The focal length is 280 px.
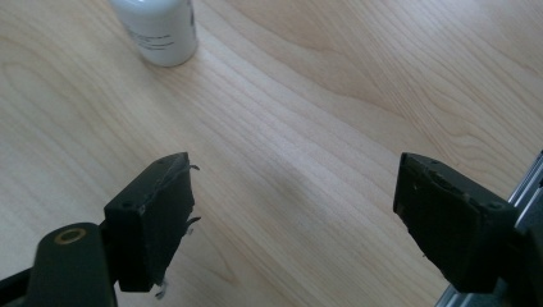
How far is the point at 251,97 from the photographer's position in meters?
0.150

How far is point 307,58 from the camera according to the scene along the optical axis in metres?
0.157

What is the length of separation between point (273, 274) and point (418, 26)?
171mm

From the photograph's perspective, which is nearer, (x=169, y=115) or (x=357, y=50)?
(x=169, y=115)

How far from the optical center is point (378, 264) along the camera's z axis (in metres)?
0.155

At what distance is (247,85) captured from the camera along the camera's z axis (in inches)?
5.89

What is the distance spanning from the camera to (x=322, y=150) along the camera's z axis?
154 millimetres

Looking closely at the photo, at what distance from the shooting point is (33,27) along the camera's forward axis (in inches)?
5.23

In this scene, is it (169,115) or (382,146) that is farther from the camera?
(382,146)

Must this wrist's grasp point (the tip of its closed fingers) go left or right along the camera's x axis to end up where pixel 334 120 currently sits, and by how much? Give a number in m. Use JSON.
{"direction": "right", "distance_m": 0.027}

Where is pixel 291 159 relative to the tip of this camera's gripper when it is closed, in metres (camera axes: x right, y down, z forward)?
(0.002, -0.003, 0.038)

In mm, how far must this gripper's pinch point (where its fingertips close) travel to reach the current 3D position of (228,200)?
46

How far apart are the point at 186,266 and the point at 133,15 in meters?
0.111

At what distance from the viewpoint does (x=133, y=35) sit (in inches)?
4.45

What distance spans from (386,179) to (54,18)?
0.192 m

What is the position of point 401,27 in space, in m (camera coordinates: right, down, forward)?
(0.080, -0.078, 0.171)

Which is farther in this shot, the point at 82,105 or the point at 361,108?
the point at 361,108

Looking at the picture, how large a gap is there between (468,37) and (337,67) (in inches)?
3.75

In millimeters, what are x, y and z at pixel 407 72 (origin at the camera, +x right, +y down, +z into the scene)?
(83, -49, 169)

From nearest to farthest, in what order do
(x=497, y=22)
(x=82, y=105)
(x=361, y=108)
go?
(x=82, y=105) < (x=361, y=108) < (x=497, y=22)

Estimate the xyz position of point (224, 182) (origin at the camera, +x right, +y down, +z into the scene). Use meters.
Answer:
(-0.024, 0.015, 0.143)

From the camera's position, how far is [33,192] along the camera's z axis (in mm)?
127

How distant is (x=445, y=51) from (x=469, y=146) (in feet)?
0.203

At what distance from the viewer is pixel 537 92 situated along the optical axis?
0.187 meters

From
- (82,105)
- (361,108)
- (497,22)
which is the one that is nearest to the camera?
(82,105)

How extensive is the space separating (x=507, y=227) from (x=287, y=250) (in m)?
0.101

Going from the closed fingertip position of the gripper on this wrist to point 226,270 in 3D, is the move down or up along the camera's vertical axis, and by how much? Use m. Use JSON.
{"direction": "down", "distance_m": 0.052}
